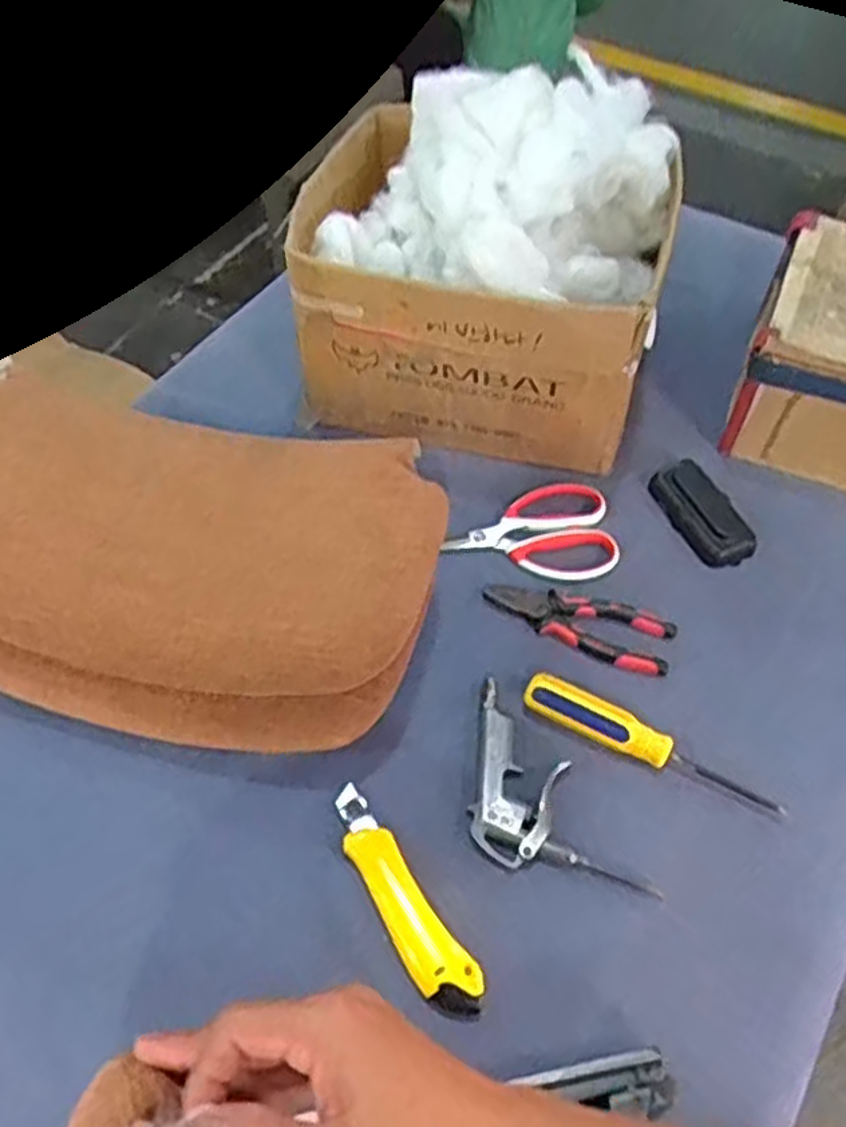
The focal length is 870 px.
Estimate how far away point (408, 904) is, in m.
0.584
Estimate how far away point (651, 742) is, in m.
0.636
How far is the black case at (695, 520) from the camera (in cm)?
77.6
